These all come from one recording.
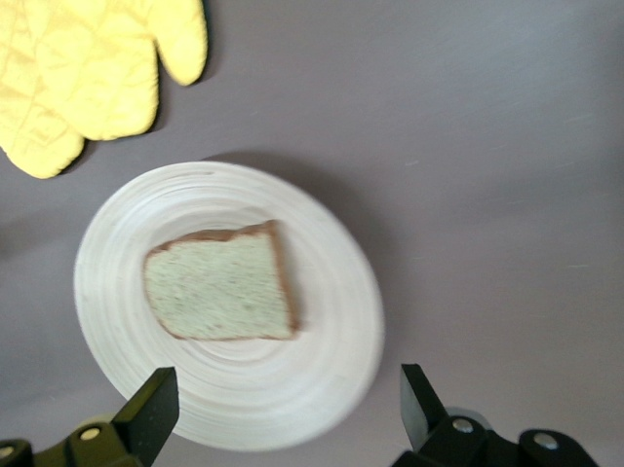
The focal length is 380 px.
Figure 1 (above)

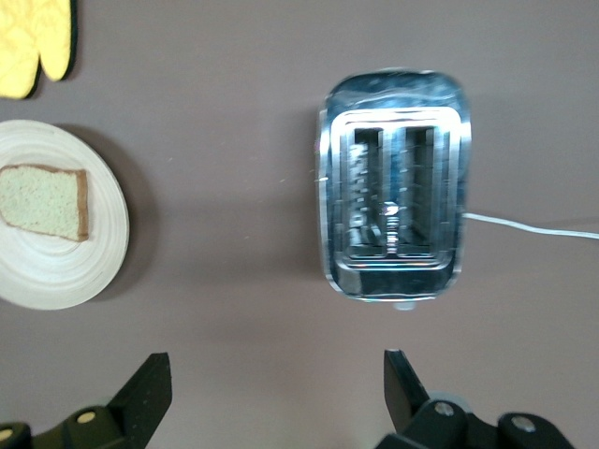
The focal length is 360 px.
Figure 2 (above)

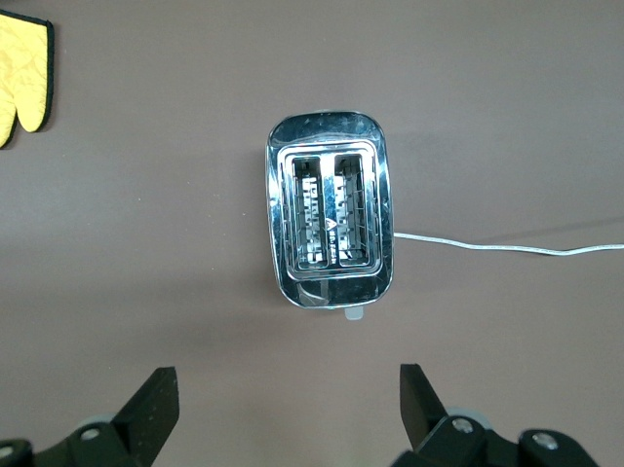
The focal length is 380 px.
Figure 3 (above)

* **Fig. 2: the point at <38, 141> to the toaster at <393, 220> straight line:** 0.541 metres
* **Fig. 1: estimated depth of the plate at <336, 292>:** 0.339 metres
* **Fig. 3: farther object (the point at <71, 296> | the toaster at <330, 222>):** The point at <71, 296>
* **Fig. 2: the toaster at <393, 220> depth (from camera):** 0.389 metres
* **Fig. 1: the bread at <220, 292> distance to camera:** 0.356 metres
